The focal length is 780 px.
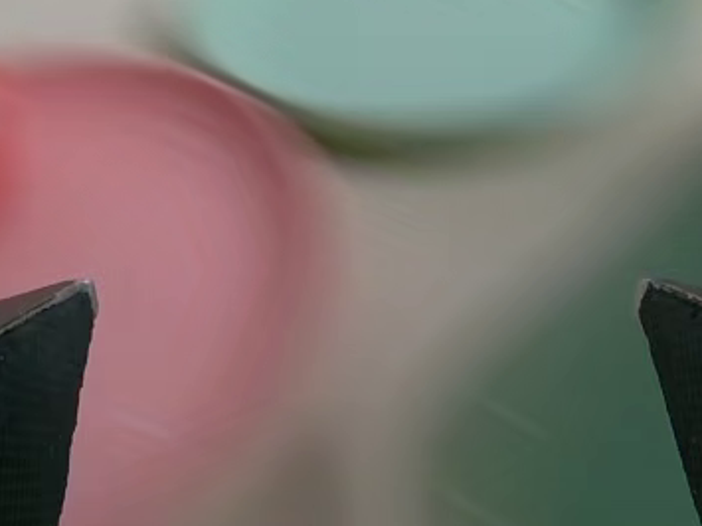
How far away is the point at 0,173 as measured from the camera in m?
0.247

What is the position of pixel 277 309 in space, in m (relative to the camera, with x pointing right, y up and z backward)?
(-0.020, -0.012, -0.210)

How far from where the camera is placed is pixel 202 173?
0.242 metres

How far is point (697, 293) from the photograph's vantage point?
0.095 meters

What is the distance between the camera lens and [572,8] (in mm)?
304

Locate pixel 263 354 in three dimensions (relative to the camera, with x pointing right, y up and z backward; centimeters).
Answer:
(-2.2, -2.4, -20.0)

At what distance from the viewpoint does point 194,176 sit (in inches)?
9.50

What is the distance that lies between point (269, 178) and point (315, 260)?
36 millimetres

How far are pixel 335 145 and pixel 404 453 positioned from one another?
0.112 metres

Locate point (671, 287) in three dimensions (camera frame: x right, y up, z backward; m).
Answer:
(0.039, -0.003, -0.098)

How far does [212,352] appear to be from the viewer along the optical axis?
0.652 feet

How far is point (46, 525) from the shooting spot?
80mm

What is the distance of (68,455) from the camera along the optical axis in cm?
8.9

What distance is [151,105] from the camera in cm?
26.3

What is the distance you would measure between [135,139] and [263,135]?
44 millimetres
